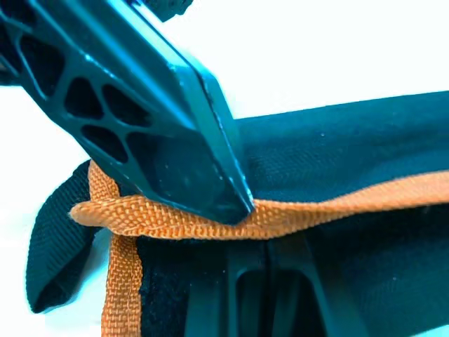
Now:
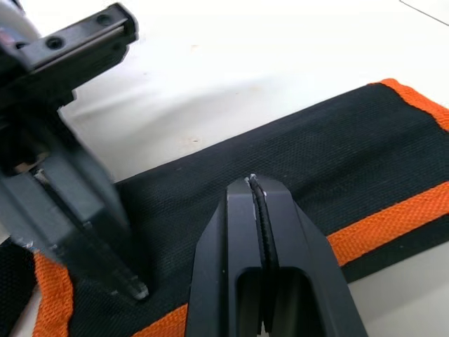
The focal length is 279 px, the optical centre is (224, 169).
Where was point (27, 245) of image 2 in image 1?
moved
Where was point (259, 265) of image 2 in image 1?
on the gripper
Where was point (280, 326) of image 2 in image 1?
on the gripper
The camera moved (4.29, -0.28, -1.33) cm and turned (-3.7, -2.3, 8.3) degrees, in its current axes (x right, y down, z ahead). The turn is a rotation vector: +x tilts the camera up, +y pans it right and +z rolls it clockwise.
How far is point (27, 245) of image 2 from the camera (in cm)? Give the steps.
In image 1: it moved, so can't triangulate
Depth by eye ≈ 7.9 cm
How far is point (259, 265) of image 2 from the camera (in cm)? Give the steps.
In image 1: it moves with the camera, so can't triangulate
Depth by eye ≈ 5.8 cm
